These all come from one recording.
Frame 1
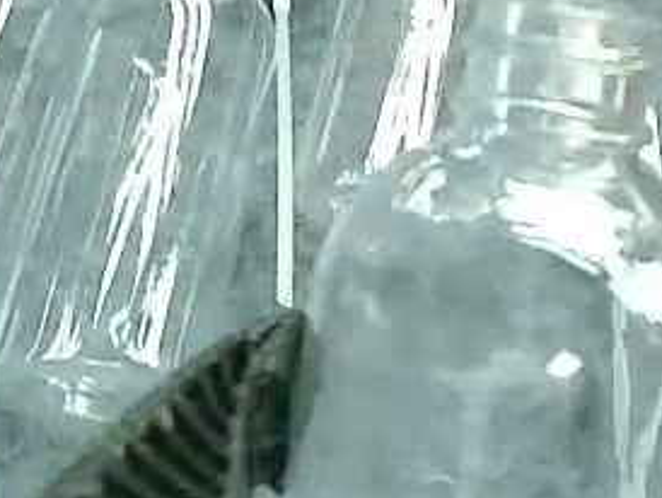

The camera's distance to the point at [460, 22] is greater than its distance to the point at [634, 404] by 157 mm.
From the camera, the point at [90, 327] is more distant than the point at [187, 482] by 138 mm.
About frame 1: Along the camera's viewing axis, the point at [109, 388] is 236 mm out.
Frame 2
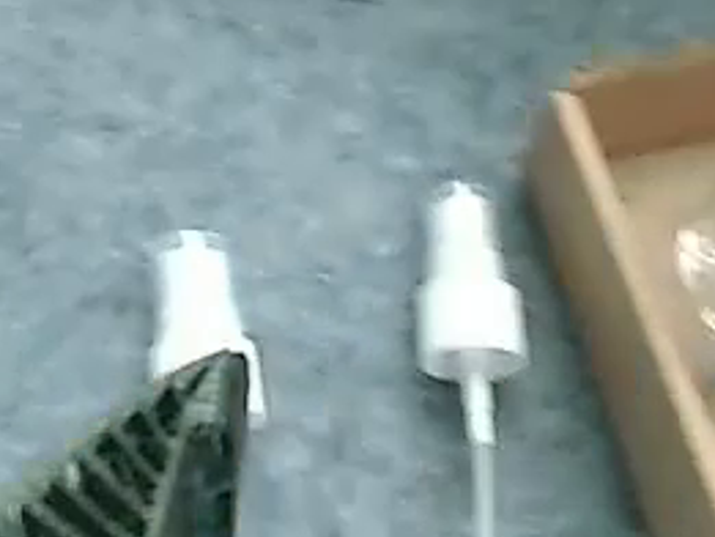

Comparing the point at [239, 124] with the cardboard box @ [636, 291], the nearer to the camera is the cardboard box @ [636, 291].
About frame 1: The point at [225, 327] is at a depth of 242 mm.
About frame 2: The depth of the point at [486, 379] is 275 mm.
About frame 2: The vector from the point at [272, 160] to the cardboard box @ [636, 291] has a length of 94 mm.
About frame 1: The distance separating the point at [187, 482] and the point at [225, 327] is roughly 140 mm.
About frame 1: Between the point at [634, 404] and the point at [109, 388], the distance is 144 mm.
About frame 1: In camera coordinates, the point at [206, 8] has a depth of 269 mm.
